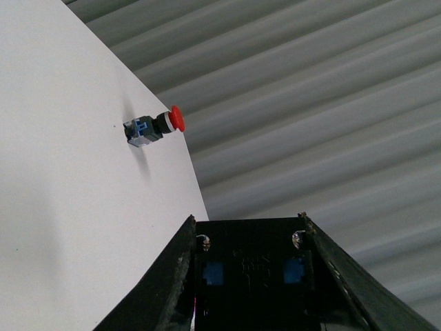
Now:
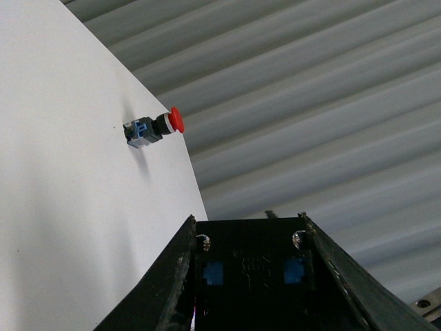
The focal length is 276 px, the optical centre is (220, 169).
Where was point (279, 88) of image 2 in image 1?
[280, 87]
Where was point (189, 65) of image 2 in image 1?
[189, 64]
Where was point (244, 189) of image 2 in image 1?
[244, 188]
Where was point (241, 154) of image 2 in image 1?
[241, 153]
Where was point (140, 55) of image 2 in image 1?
[140, 54]
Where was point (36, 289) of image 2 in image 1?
[35, 288]
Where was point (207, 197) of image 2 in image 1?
[207, 196]
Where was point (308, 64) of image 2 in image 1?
[309, 63]
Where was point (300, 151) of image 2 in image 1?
[300, 150]
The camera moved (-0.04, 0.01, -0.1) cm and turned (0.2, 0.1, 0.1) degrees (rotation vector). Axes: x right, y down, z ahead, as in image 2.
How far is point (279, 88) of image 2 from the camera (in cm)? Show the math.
Same point in image 1: (280, 87)
Lens distortion: small
Without the rotation = (280, 87) rotated by (-0.2, -0.1, -0.1) degrees = (279, 88)
Parallax in x = 279 - 279 = 0 px, too small to triangulate
Depth by eye ≈ 86.8 cm
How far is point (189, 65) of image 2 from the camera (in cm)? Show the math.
Same point in image 1: (189, 64)
Lens distortion: small
Without the rotation = (189, 64) rotated by (-0.2, -0.1, -0.1) degrees = (188, 65)
Parallax in x = 188 - 189 = -1 px, too small to triangulate
Depth by eye ≈ 91.1 cm
